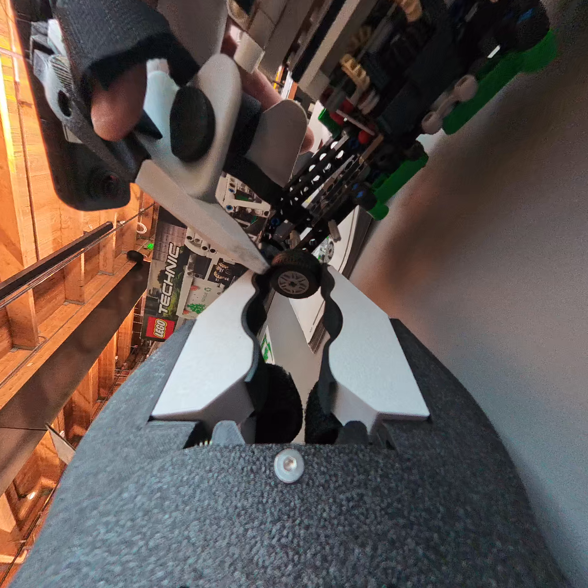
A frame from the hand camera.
When you look at this picture and think about how far things are from the camera, which would you say is nearer, point column 502, row 56 or point column 58, row 413? Point column 502, row 56.
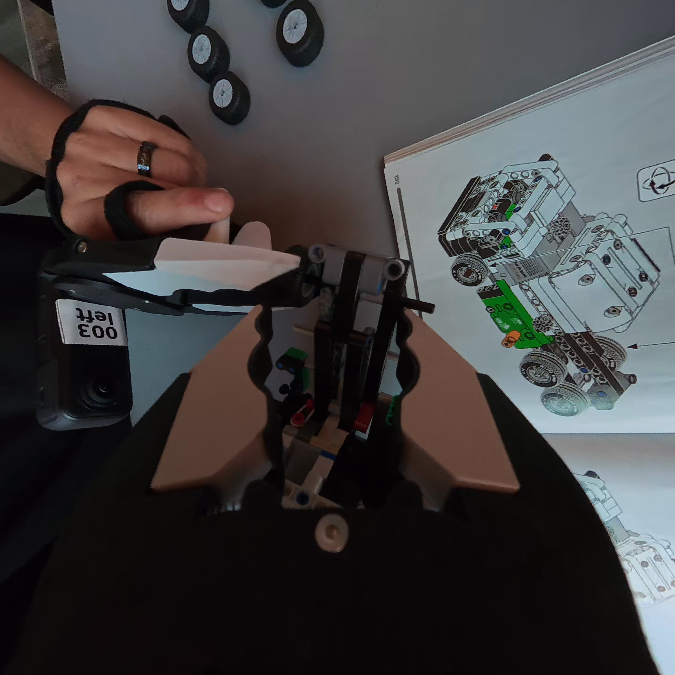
When you look at this picture and think about how far things are from the camera, which would you say is nearer, point column 268, row 302 or the part-built lego truck at column 352, row 328? The part-built lego truck at column 352, row 328.
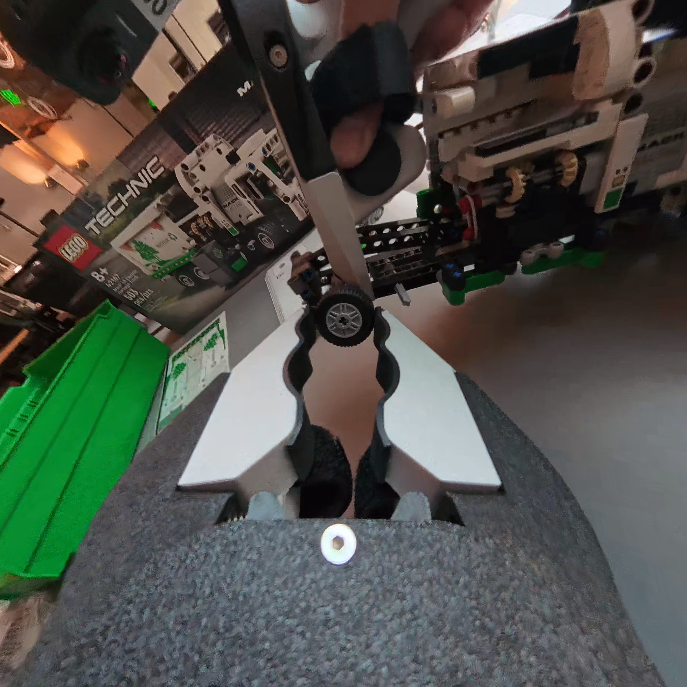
When you look at this picture and think about how far things are from the camera, which would you say is nearer, the grey hub at column 345, row 318 or point column 37, row 146? The grey hub at column 345, row 318.
